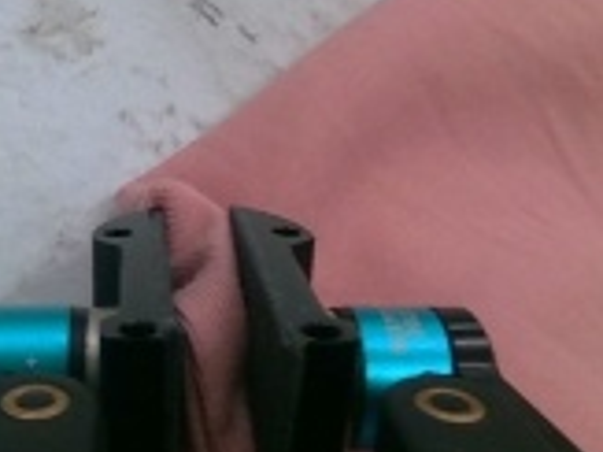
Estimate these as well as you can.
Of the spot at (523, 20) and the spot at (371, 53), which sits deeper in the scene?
the spot at (523, 20)
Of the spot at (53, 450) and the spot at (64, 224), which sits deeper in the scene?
the spot at (64, 224)
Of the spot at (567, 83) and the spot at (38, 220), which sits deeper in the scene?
the spot at (567, 83)
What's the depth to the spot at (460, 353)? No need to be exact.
0.09 metres
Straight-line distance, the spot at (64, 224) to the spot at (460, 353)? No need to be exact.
0.06 metres
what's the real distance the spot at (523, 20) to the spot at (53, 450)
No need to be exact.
0.16 metres
